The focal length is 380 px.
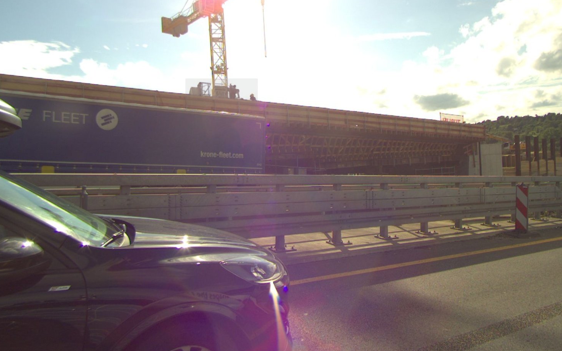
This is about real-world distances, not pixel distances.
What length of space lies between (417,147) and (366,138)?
19.1 ft

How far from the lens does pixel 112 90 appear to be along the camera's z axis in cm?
1993

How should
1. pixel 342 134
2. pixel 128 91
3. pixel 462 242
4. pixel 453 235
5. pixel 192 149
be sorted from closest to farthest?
pixel 462 242
pixel 453 235
pixel 192 149
pixel 128 91
pixel 342 134

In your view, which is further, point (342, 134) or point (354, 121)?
point (342, 134)

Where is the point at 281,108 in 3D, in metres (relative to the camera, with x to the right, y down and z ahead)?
(0.04, -4.43, 25.84)

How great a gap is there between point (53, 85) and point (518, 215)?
65.9 ft

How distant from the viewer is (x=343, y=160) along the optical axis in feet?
107

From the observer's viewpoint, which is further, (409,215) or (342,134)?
(342,134)

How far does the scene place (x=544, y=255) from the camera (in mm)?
6777

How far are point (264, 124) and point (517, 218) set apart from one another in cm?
1176

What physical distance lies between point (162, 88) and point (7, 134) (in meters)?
9.61

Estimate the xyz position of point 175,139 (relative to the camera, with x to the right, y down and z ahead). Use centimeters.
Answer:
(-453, -151, 1605)

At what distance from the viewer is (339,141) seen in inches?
1367

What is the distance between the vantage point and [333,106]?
1121 inches

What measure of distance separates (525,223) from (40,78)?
20.6m

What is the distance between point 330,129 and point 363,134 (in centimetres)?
411

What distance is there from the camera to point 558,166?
48.4 meters

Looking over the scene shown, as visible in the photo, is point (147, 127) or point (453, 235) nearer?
point (453, 235)

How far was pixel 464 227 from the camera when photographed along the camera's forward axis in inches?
367

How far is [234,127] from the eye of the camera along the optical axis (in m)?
17.5

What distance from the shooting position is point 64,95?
18.7 meters

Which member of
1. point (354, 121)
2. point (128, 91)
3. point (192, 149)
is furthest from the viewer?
point (354, 121)

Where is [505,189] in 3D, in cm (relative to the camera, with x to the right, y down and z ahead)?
(582, 35, 998)
